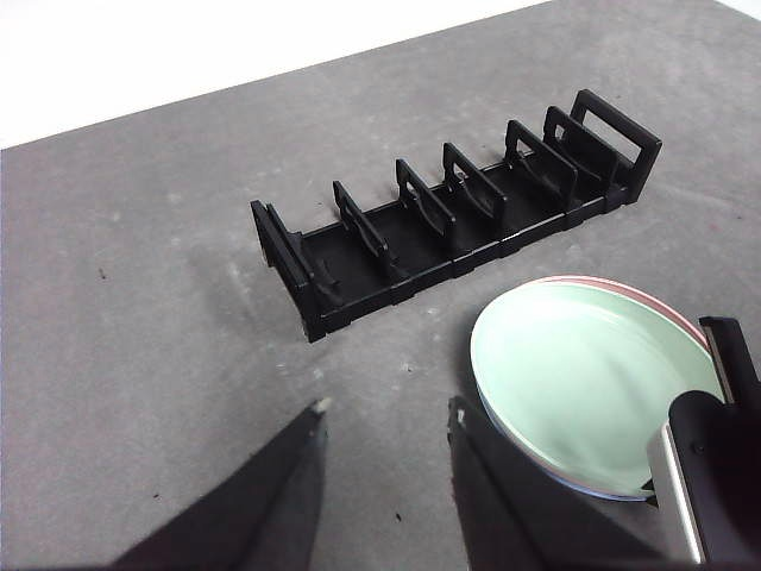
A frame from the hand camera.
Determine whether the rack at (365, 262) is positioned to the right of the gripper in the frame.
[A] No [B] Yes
[A] No
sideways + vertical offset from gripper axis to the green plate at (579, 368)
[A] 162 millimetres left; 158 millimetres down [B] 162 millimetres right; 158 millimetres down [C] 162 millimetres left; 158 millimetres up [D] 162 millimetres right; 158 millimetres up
[B] 162 millimetres right; 158 millimetres down
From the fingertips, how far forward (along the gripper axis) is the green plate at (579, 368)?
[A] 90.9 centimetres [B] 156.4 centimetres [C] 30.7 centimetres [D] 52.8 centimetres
[C] 30.7 centimetres
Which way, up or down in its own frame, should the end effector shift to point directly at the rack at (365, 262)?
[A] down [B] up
[A] down
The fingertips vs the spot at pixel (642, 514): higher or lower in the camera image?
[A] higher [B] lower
[A] higher
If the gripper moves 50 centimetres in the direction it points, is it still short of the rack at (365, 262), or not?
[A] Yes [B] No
[B] No
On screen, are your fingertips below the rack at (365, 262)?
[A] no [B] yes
[B] yes
